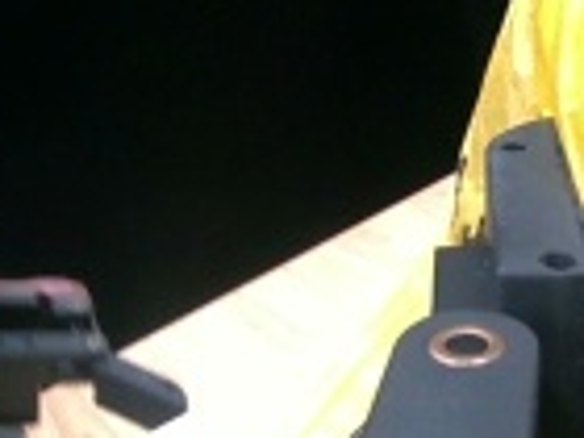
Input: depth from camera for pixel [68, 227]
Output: 3.9 feet.
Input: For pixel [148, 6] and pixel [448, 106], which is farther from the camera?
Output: Pixel [448, 106].
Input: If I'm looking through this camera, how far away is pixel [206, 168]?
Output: 4.1 feet.
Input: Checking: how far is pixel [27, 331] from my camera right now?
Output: 1.3 feet.
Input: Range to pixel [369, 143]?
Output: 4.6 feet.
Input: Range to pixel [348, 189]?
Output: 4.6 feet.
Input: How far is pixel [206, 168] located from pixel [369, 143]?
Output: 0.9 feet.
